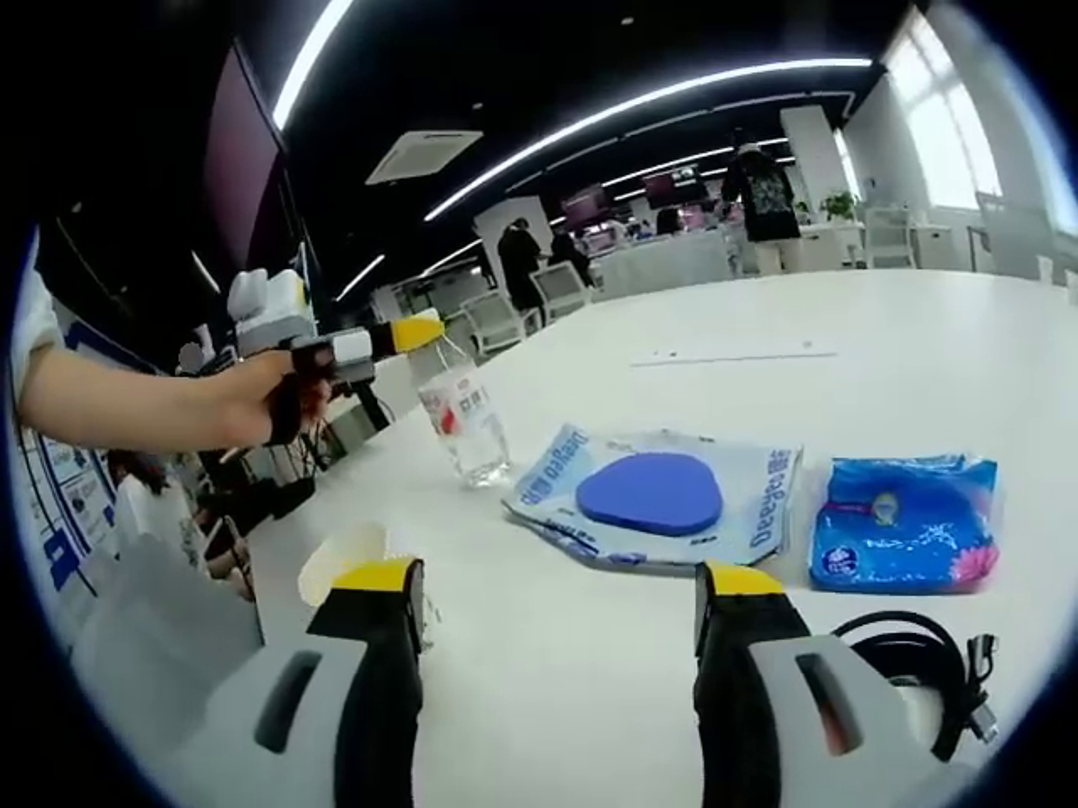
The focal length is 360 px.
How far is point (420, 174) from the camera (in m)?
2.955
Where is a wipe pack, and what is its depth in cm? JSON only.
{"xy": [753, 475], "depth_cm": 21.0}
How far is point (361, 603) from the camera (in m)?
0.075
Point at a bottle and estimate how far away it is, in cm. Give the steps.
Pixel: (455, 396)
Edges: (433, 427), (489, 399)
Size in the image = √((489 − 433)² + (427 − 399)²) = 63 px
Actual size ≈ 5.8 cm
Distance from the camera = focal length × actual size ÷ size in the image = 360 × 5.8 ÷ 63 = 33.1 cm
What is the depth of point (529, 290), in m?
3.246
